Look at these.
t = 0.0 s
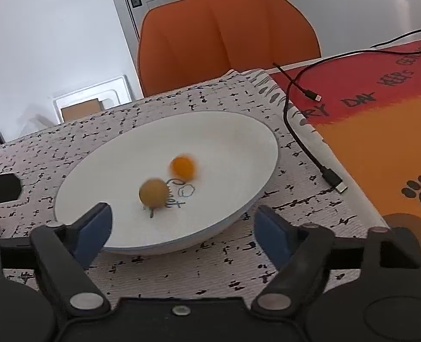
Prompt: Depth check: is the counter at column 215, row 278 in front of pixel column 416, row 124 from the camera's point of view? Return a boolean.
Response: true

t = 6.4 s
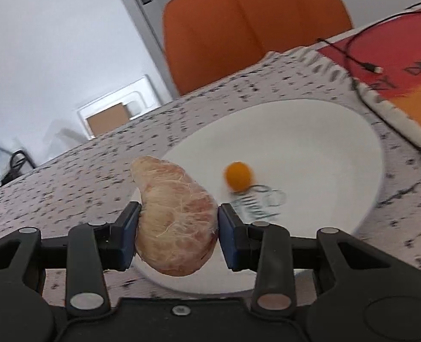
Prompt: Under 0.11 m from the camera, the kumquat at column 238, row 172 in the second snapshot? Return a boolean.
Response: false

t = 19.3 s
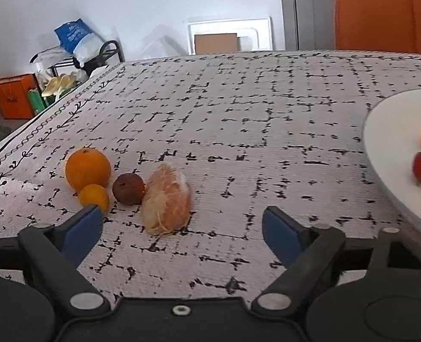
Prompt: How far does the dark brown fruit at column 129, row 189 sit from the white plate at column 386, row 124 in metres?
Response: 0.22

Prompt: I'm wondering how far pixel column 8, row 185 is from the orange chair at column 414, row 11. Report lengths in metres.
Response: 0.89

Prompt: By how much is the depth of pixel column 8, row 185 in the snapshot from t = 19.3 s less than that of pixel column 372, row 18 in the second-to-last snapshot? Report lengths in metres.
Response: 0.70

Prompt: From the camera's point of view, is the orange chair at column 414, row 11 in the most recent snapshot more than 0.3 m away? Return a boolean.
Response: true

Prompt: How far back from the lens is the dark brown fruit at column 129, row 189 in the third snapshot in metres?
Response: 0.24

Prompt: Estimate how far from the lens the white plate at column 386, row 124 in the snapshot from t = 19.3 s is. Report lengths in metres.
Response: 0.24

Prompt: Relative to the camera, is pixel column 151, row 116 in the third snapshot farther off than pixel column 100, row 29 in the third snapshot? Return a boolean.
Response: false

